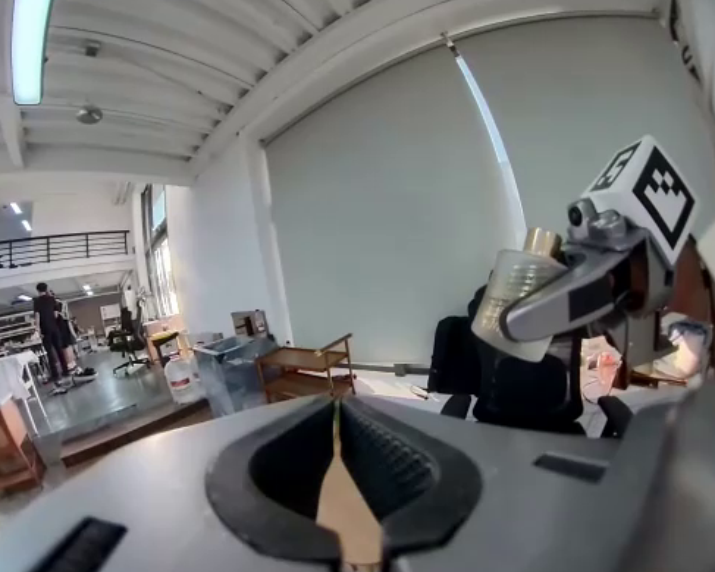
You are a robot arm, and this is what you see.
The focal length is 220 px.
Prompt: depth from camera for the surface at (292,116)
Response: 1624 millimeters

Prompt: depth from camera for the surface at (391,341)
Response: 1541 millimeters

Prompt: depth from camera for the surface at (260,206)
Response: 1801 millimeters

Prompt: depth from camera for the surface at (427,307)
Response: 1392 millimeters

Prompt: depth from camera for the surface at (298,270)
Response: 1844 millimeters

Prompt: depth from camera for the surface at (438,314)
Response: 1368 millimeters

